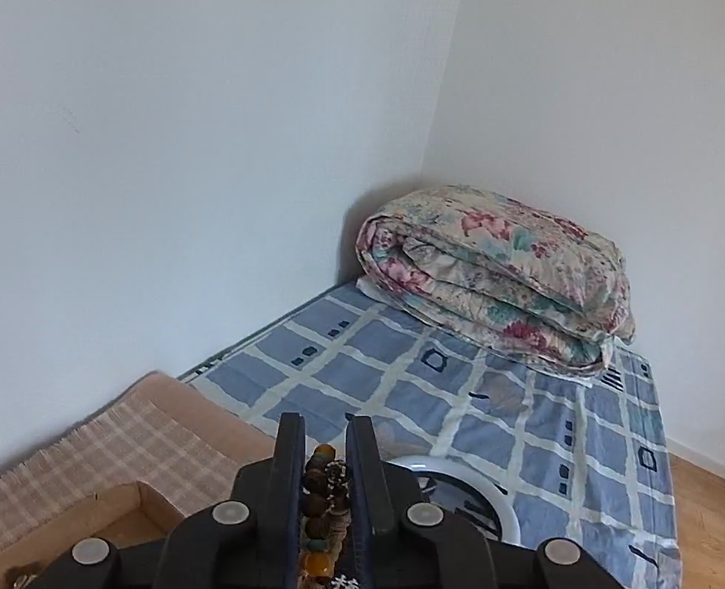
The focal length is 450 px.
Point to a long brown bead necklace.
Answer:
(318, 507)

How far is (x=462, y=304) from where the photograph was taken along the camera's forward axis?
1128 millimetres

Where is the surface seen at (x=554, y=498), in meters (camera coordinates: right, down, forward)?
(0.353, 0.360, 0.702)

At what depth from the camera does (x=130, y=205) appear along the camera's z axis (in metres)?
0.530

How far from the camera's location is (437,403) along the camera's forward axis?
88.1 cm

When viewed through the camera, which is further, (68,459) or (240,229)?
(240,229)

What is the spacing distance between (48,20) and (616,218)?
1520mm

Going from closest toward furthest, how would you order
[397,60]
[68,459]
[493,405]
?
[68,459]
[493,405]
[397,60]

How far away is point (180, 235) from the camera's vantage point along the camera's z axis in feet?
2.115

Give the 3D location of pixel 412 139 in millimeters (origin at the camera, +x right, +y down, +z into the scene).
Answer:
(165, -487, 1367)

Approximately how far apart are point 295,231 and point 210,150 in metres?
0.350

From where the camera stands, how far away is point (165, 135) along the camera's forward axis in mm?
535

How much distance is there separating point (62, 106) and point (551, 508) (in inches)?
36.22

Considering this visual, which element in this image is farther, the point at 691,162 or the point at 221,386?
the point at 691,162

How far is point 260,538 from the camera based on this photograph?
74 mm

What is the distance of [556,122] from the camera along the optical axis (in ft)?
4.273

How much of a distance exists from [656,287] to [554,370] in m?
0.598

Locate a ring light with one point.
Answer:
[468, 495]

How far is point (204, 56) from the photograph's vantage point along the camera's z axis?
20.84 inches
